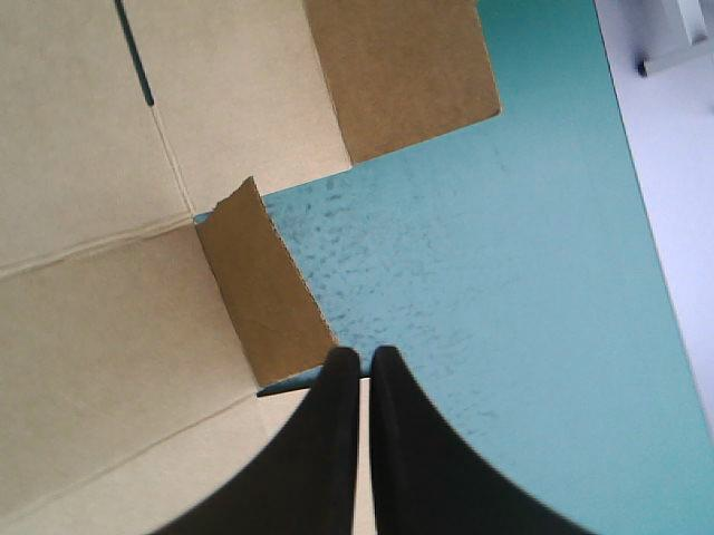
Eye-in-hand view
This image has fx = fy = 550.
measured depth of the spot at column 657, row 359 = 19in.
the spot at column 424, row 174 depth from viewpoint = 15in.
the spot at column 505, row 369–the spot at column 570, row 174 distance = 7in.
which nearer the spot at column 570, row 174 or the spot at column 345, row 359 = The spot at column 345, row 359.
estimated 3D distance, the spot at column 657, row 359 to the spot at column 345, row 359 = 19in.
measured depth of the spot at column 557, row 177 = 17in.
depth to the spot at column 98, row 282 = 11in.
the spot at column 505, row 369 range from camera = 16in.
